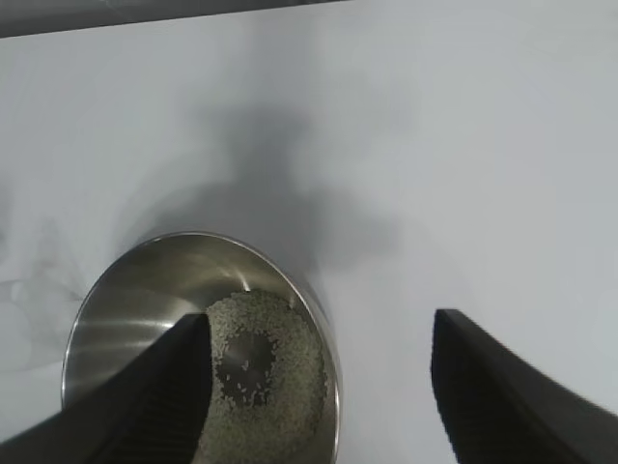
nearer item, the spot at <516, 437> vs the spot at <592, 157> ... the spot at <516, 437>
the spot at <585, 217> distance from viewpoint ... 30.5 centimeters
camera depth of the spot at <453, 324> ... 10.8 centimeters
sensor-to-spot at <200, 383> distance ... 11.1 centimeters
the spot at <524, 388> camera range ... 8.3 centimeters
